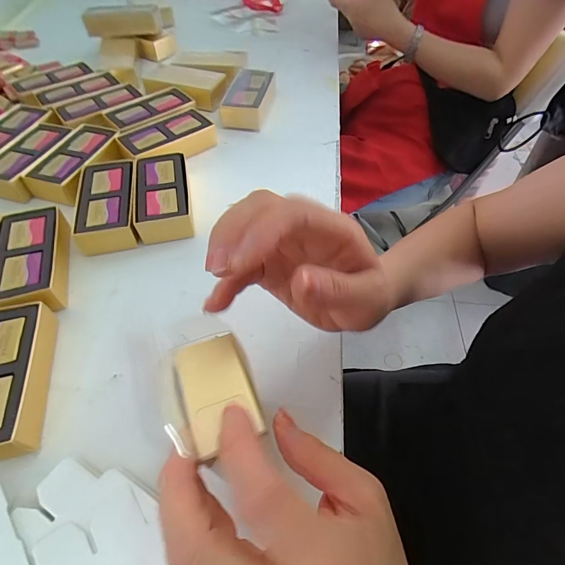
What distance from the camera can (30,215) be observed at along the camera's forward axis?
372 mm

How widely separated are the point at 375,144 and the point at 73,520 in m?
0.81

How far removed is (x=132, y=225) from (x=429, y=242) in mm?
283

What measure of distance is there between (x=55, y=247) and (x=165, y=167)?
147 mm

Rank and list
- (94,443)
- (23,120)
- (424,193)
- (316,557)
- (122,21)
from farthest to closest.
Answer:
(424,193), (122,21), (23,120), (94,443), (316,557)

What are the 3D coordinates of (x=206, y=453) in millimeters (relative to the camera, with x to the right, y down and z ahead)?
(-33, 73, 154)

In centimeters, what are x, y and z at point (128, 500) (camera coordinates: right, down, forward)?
(-9.8, 13.8, 22.8)

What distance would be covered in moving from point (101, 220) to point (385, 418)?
0.39 metres

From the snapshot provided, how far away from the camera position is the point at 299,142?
492 millimetres

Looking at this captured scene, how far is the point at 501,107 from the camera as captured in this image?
70.9 centimetres

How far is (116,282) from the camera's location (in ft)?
1.16

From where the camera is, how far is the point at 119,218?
0.36 meters

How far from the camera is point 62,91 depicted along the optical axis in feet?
1.70

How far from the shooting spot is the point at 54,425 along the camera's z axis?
0.27 metres

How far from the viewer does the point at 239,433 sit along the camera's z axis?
146 millimetres

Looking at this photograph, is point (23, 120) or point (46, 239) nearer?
point (46, 239)

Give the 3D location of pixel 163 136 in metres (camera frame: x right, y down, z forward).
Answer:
(-0.150, -0.183, 0.453)

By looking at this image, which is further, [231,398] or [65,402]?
[65,402]

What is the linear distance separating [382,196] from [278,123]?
1.313 feet

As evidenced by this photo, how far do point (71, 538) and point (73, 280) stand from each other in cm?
21.6

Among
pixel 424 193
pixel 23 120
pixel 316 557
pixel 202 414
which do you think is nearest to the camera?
pixel 316 557

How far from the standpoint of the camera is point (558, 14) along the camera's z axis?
57.8 centimetres

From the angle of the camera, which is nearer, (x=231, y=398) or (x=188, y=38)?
(x=231, y=398)
